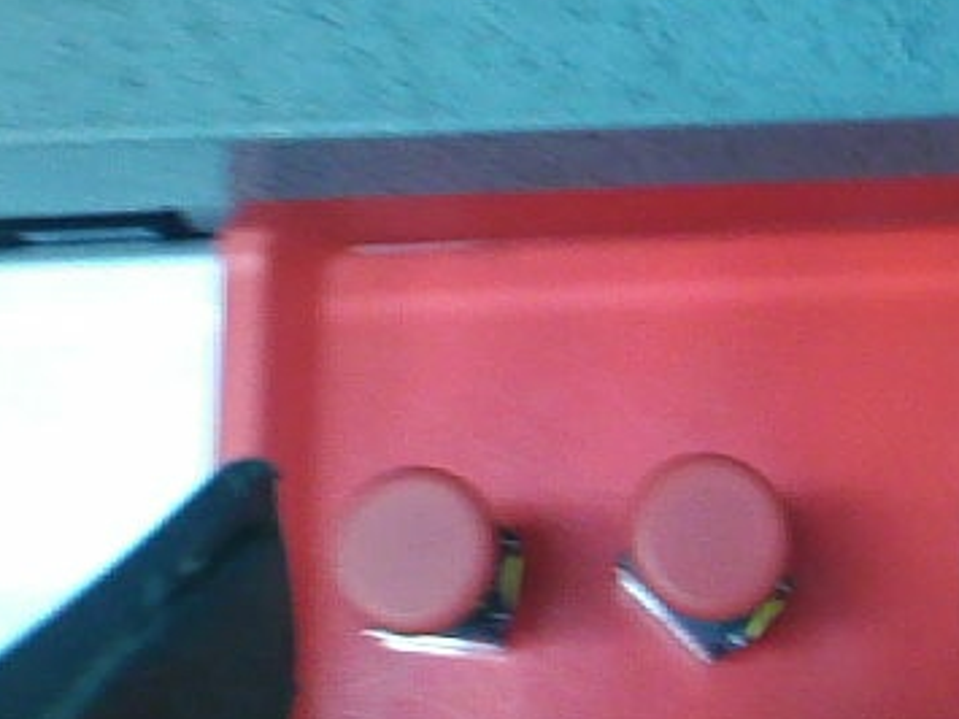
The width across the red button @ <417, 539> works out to 4 cm.
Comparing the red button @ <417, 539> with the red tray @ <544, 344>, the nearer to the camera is the red button.
